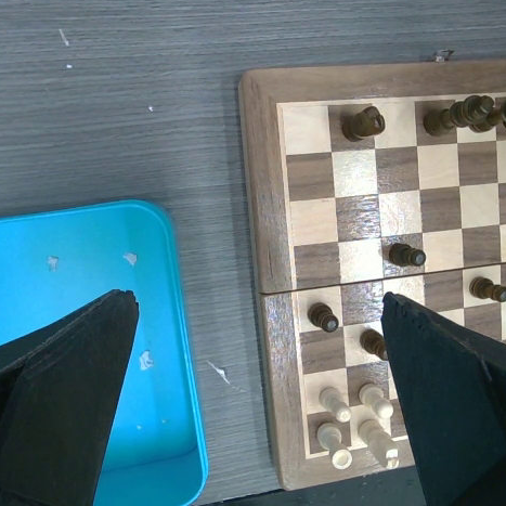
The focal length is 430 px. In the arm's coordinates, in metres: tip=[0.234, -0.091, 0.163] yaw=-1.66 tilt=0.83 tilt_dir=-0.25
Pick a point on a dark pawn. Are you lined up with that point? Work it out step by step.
Dark pawn: pixel (321, 315)
Where the gripper would land if lowered straight down: (224, 261)
Error right in the picture ≈ 0.059 m
Error up in the picture ≈ -0.033 m
Picture right, in the arm's axes = (cos(yaw), sin(yaw)) = (cos(-1.66), sin(-1.66)) = (-0.089, -0.996)
Picture up, in the arm's axes = (-sin(yaw), cos(yaw)) = (0.996, -0.089)
Move = error right * picture right + error up * picture up = 0.059 * (-0.089, -0.996) + (-0.033) * (0.996, -0.089) = (-0.038, -0.056) m
New position = tip + move = (0.234, -0.091) + (-0.038, -0.056) = (0.196, -0.147) m
Distance to move = sqrt((-0.038)^2 + (-0.056)^2) = 0.068 m
Lined up (within 0.02 m)? 0.068 >= 0.02, so no
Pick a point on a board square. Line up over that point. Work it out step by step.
Board square: pixel (311, 176)
Where the gripper would land if lowered straight down: (224, 261)
Error right in the picture ≈ 0.054 m
Error up in the picture ≈ 0.057 m
Picture right, in the arm's axes = (cos(yaw), sin(yaw)) = (cos(-1.66), sin(-1.66)) = (-0.089, -0.996)
Picture up, in the arm's axes = (-sin(yaw), cos(yaw)) = (0.996, -0.089)
Move = error right * picture right + error up * picture up = 0.054 * (-0.089, -0.996) + 0.057 * (0.996, -0.089) = (0.052, -0.059) m
New position = tip + move = (0.234, -0.091) + (0.052, -0.059) = (0.286, -0.150) m
Distance to move = sqrt(0.052^2 + (-0.059)^2) = 0.079 m
Lined up to begin with (within 0.02 m)? 0.079 >= 0.02, so no
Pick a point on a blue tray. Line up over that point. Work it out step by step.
Blue tray: pixel (20, 272)
Where the gripper would land if lowered straight down: (224, 261)
Error right in the picture ≈ -0.132 m
Error up in the picture ≈ -0.004 m
Picture right, in the arm's axes = (cos(yaw), sin(yaw)) = (cos(-1.66), sin(-1.66)) = (-0.089, -0.996)
Picture up, in the arm's axes = (-sin(yaw), cos(yaw)) = (0.996, -0.089)
Move = error right * picture right + error up * picture up = -0.132 * (-0.089, -0.996) + (-0.004) * (0.996, -0.089) = (0.008, 0.132) m
New position = tip + move = (0.234, -0.091) + (0.008, 0.132) = (0.242, 0.041) m
Distance to move = sqrt(0.008^2 + 0.132^2) = 0.132 m
Lined up to begin with (within 0.02 m)? 0.132 >= 0.02, so no
